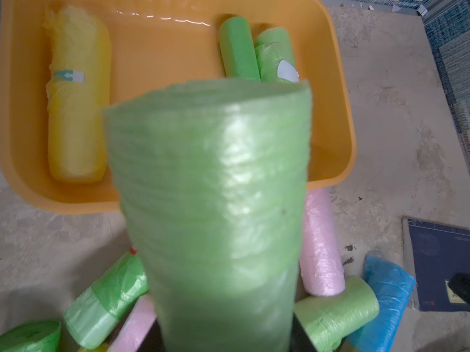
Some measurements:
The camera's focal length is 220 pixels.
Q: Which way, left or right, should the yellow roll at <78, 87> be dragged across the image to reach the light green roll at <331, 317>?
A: right
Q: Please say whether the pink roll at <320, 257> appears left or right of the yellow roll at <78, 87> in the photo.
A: right
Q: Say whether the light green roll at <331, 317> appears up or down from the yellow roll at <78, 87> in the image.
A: down
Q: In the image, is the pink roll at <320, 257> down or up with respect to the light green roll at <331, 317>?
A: up
